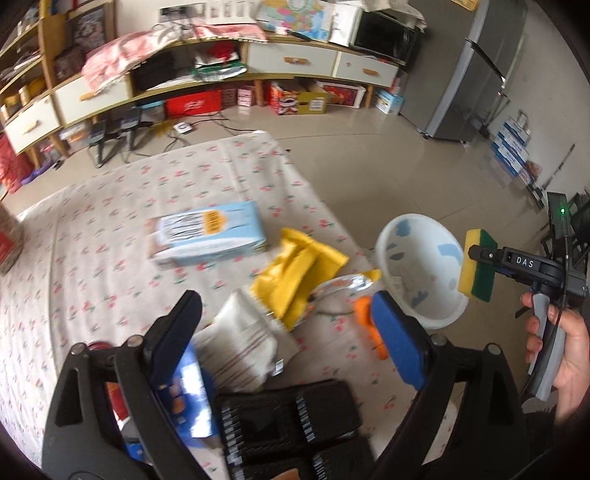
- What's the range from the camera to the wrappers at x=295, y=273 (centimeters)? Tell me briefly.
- The wrappers at x=295, y=273 appears at a camera distance of 21.0 cm.
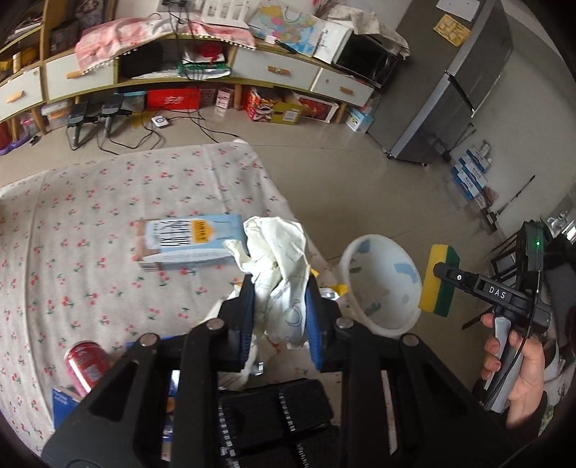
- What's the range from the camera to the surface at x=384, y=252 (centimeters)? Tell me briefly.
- The surface at x=384, y=252 appears at a camera distance of 40.1 cm.
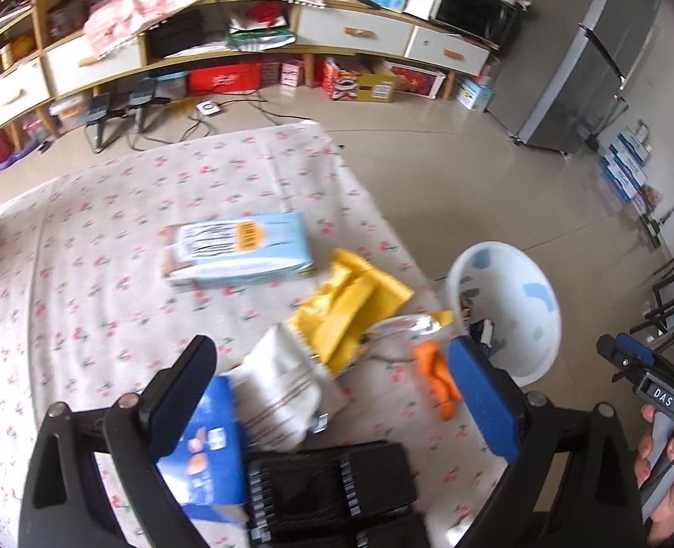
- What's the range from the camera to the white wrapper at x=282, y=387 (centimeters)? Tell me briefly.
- The white wrapper at x=282, y=387 appears at a camera distance of 17.7 cm.
